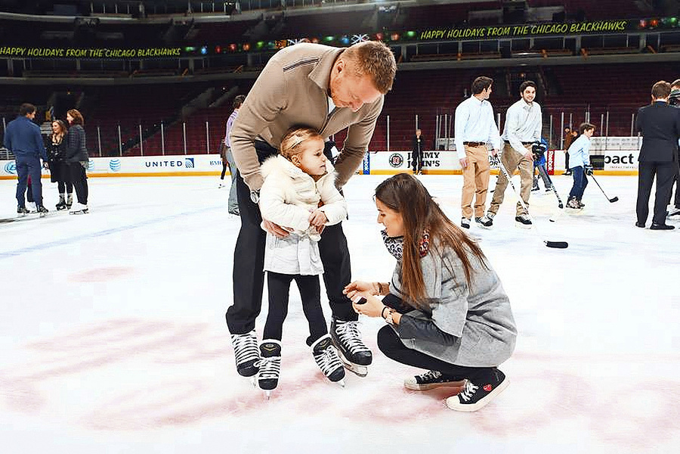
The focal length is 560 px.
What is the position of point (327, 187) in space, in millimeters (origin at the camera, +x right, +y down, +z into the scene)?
(-41, -130, 1848)

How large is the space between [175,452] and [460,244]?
93 centimetres

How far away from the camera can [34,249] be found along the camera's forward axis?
14.5ft

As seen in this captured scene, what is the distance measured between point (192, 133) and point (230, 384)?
1880 cm

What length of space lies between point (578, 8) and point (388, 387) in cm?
2477

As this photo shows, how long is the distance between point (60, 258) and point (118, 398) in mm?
2655

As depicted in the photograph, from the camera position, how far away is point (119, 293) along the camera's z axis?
9.89ft

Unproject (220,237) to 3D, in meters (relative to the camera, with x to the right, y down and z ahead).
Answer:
(-1.03, 0.09, 4.84)

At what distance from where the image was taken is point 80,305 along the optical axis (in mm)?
2816

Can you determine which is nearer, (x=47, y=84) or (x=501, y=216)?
(x=501, y=216)

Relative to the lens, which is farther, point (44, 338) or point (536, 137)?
point (536, 137)

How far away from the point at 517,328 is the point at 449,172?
11.7 meters

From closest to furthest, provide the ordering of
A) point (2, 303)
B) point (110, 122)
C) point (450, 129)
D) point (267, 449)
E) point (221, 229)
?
point (267, 449)
point (2, 303)
point (221, 229)
point (450, 129)
point (110, 122)

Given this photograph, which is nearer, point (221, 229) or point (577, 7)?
point (221, 229)

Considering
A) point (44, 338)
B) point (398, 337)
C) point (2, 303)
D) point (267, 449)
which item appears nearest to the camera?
point (267, 449)

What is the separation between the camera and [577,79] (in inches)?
793

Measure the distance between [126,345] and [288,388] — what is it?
2.65 ft

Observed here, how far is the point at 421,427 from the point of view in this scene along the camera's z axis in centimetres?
154

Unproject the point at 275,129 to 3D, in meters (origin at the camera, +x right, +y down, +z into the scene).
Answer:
(-0.21, -0.32, 1.83)

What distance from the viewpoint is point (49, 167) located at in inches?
295

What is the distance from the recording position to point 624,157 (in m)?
12.5

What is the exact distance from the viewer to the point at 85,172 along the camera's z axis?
23.0 ft

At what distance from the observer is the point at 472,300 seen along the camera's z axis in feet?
5.25
